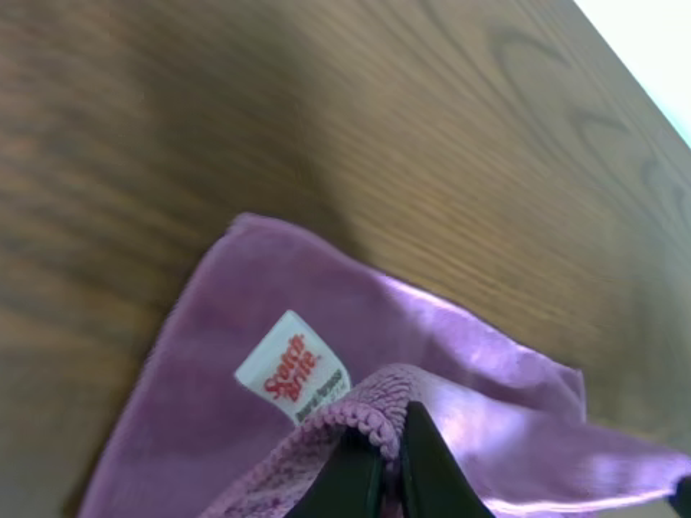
distance from camera to point column 563, row 220: 13.5 inches
more distant of the white label @ column 291, row 370 / point column 508, row 87: point column 508, row 87
point column 48, row 419 depth value: 6.0 inches
less depth (point column 222, row 464 vs point column 575, row 472): point column 222, row 464
range to point column 585, row 157: 14.6 inches
point column 321, row 33 depth value: 8.8 inches
measured distance point column 508, row 87 to the white label @ column 291, row 370: 9.5 inches
